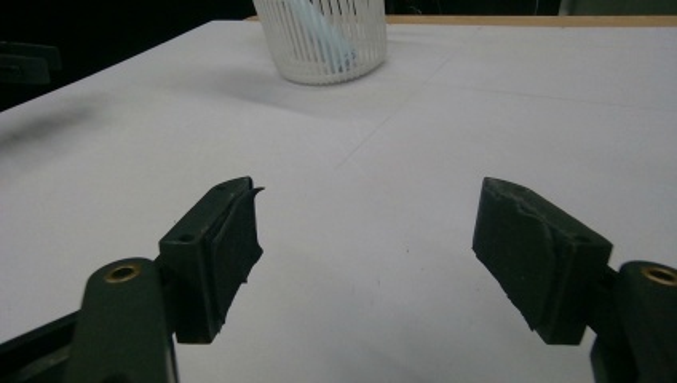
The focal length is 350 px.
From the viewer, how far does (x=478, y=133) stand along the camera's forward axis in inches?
9.34

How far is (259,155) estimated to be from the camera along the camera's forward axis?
0.875 ft

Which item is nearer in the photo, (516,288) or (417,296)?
(516,288)

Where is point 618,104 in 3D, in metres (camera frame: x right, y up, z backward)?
(0.188, 0.058, -0.230)

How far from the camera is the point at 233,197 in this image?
0.09m

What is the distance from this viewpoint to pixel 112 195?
262 mm

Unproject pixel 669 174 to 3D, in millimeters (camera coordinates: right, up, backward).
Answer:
(172, 9, -179)

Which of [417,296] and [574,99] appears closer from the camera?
[417,296]

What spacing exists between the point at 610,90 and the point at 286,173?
0.24 m

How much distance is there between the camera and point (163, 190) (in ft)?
0.83

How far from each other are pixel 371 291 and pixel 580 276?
103 millimetres

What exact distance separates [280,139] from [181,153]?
0.09m

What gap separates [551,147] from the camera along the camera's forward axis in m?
0.21

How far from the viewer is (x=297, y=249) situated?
0.616 ft

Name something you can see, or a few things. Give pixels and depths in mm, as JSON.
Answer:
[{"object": "brush handle", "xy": [320, 32], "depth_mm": 301}]

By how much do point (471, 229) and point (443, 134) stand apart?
8.9 cm

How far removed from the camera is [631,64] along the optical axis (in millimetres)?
265

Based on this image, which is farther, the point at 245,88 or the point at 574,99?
the point at 245,88
